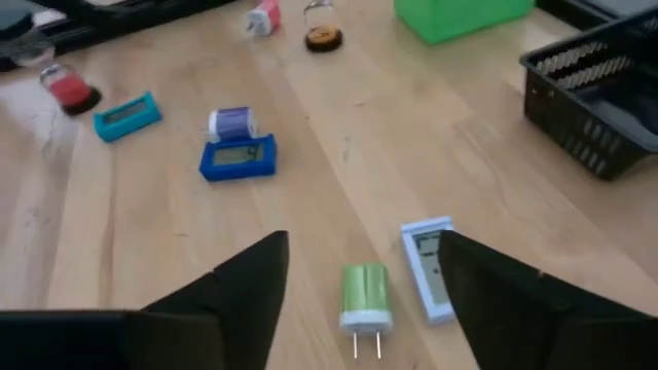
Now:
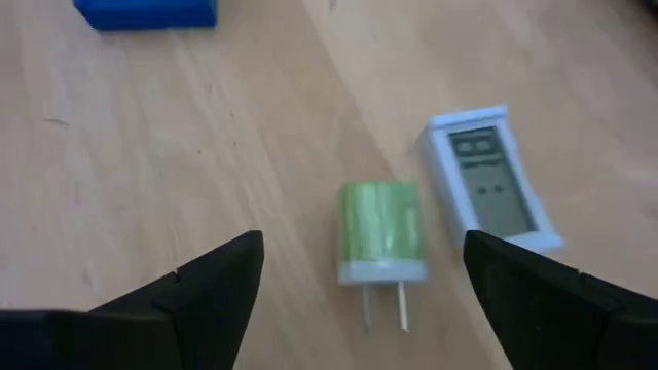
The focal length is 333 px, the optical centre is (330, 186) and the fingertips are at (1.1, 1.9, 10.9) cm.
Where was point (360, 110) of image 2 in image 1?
[361, 222]
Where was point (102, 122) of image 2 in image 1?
[206, 235]
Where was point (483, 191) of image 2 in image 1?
[436, 271]
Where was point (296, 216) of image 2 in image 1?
[317, 285]
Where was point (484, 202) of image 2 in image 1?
[436, 279]
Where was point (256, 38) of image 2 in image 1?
[299, 180]
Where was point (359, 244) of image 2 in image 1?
[350, 300]
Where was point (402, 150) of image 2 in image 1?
[389, 248]
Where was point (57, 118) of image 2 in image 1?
[183, 233]
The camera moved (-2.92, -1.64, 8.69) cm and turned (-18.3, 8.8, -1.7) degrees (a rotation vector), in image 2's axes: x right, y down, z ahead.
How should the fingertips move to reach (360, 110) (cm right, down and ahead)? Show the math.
In image 1: (361, 222)
Lens distortion: small
Without the rotation = (361, 222) rotated by (18.3, -8.8, 1.7) degrees = (310, 114)
Disparity in x = 310 - 360 = -50 px
Pixels from centre = 310 - 330 = -20 px
Depth = (focal length × move right - pixels from centre × move ahead) / disparity = (333 × (-2.92) - (-20) × 8.69) / (-50) = (-972.36 - (-173.8)) / (-50) = -798.56 / (-50) = 16.0 cm
Right of the camera = (x - centre x) × depth / focal length = (360 - 330) × 16.0 / 333 = 1.4 cm
Down from the camera = (y - centre y) × depth / focal length = (110 - 186) × 16.0 / 333 = -3.7 cm
Offset = (right, down, depth) - fingertips = (1.4, -3.7, 16.0) - (1.1, 1.9, 10.9) = (0.3, -5.6, 5.1) cm
Between the fingers? no
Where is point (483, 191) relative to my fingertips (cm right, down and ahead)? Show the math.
In image 1: (436, 271)
Lens distortion: small
Without the rotation = (436, 271) rotated by (18.3, -8.8, 1.7) degrees = (378, 164)
Disparity in x = 378 - 483 = -105 px
Pixels from centre = 378 - 330 = 48 px
Depth = (focal length × move right - pixels from centre × move ahead) / disparity = (333 × (-2.92) - 48 × 8.69) / (-105) = (-972.36 - 417.12) / (-105) = -1389.48 / (-105) = 13.2 cm
Right of the camera = (x - centre x) × depth / focal length = (483 - 330) × 13.2 / 333 = 6.1 cm
Down from the camera = (y - centre y) × depth / focal length = (191 - 186) × 13.2 / 333 = 0.2 cm
Offset = (right, down, depth) - fingertips = (6.1, 0.2, 13.2) - (1.1, 1.9, 10.9) = (5.0, -1.7, 2.3) cm
Between the fingers? no
